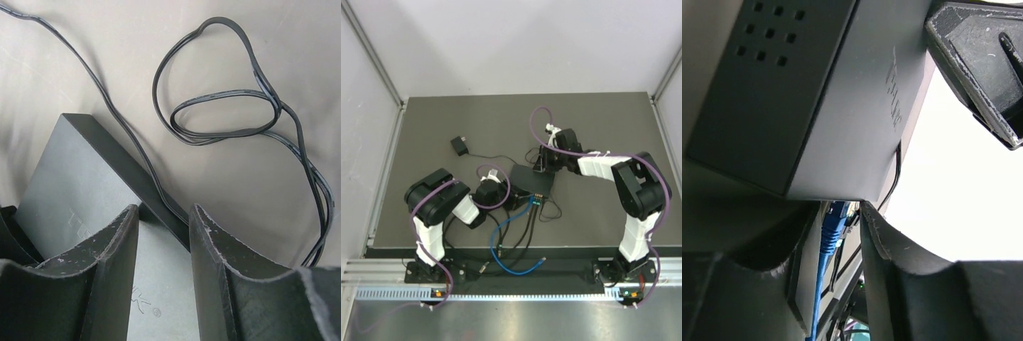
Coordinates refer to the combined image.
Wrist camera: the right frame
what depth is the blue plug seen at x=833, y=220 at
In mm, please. 156 millimetres
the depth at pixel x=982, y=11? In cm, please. 13.0 centimetres
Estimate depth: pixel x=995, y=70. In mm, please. 142 millimetres
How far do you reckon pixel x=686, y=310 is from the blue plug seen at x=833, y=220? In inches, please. 5.0 inches
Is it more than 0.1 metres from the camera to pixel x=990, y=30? yes
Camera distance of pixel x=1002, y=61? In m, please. 0.140 metres
